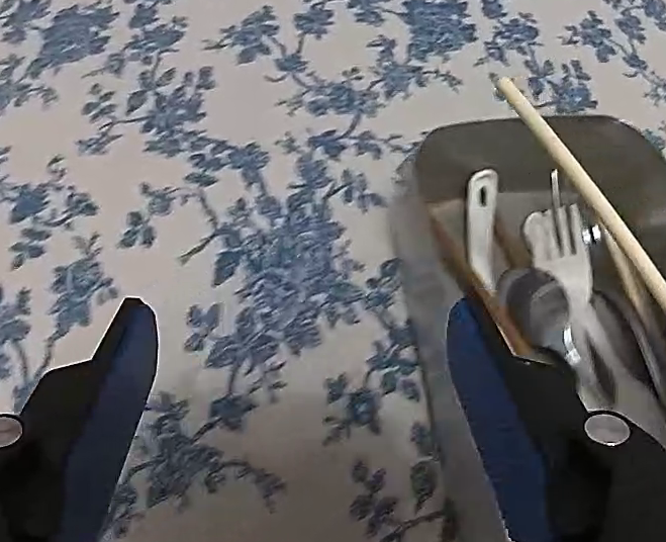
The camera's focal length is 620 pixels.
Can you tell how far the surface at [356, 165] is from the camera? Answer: ~12.0 in.
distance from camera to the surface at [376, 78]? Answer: ~13.3 in.
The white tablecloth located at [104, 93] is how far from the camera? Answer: ~12.5 in.
